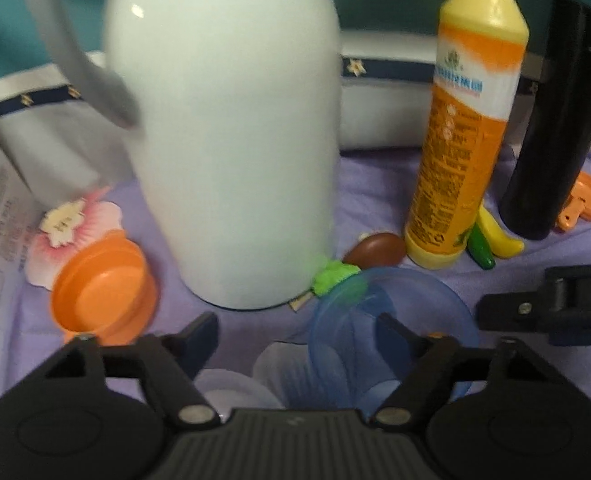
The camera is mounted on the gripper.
Would pixel (x=309, y=119) be more than 15 in from the camera in this shot? True or false?
False
depth of pixel (x=30, y=209)
I need it in inches.
Approximately 12.8 in
Which one is more distant from the lens: pixel (x=39, y=206) or pixel (x=271, y=321)?
Pixel (x=39, y=206)
What depth would a depth sensor at the camera report for pixel (x=51, y=162)? I need it in inches.
Approximately 12.6 in
closer to camera: pixel (x=133, y=65) or pixel (x=428, y=369)?
Pixel (x=428, y=369)
Length of the straight line joining pixel (x=39, y=206) and pixel (x=309, y=119)? I need it in inches.
Approximately 15.2 in
